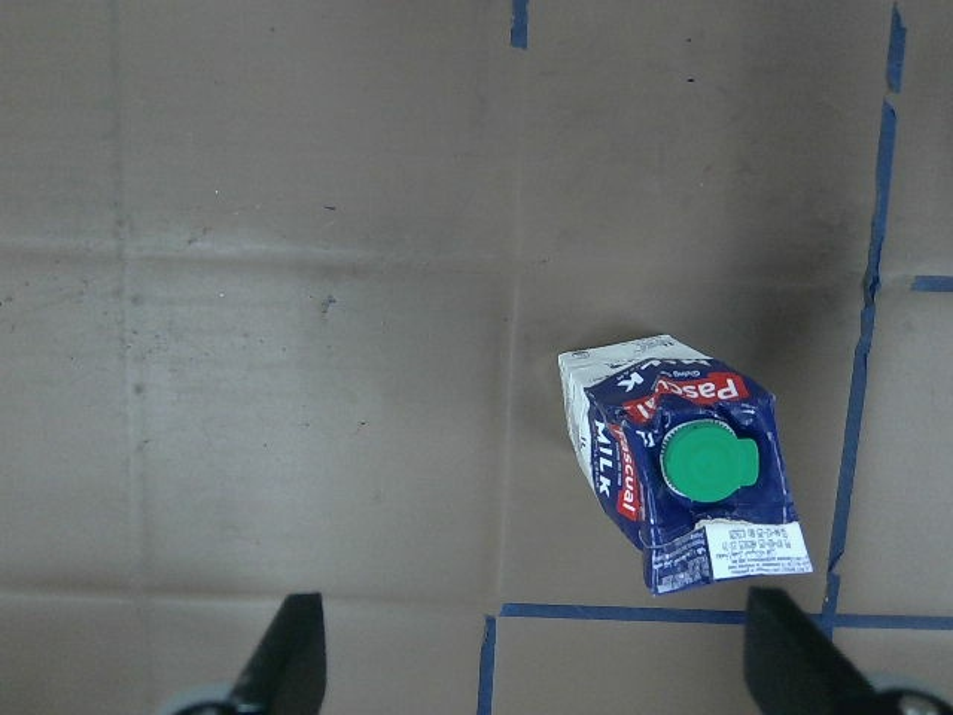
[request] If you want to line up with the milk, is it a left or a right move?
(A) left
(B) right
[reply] (B)
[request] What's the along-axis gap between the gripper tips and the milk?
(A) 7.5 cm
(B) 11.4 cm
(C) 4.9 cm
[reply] (B)
